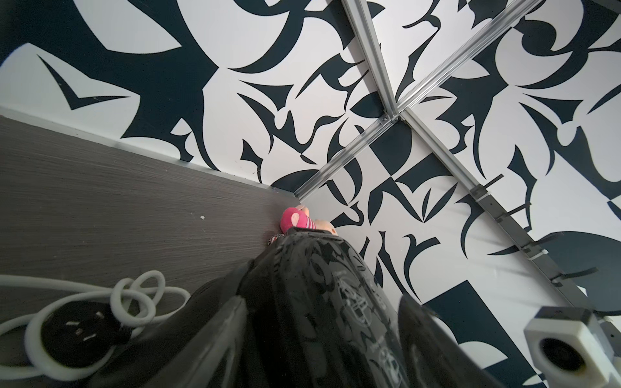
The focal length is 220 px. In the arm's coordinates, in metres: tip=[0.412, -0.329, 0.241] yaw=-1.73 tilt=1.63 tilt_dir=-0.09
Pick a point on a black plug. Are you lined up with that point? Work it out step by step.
Black plug: pixel (81, 330)
Going straight down, the gripper lands: below the picture
Gap right in the picture ≈ -0.062 m
Gap up in the picture ≈ 0.055 m
Picture right, in the arm's axes = (cos(yaw), sin(yaw)) = (cos(-1.73), sin(-1.73)) = (-0.159, -0.987)
Picture up, in the arm's axes = (-sin(yaw), cos(yaw)) = (0.987, -0.159)
Move = gap right × picture right + gap up × picture up = -0.062 × (-0.159, -0.987) + 0.055 × (0.987, -0.159) = (0.064, 0.052) m
Target = tip + move = (0.412, -0.329) + (0.064, 0.052) = (0.476, -0.277) m
Length of the move = √(0.064² + 0.052²) = 0.082 m
Lined up (within 0.02 m)? 0.082 ≥ 0.02, so no
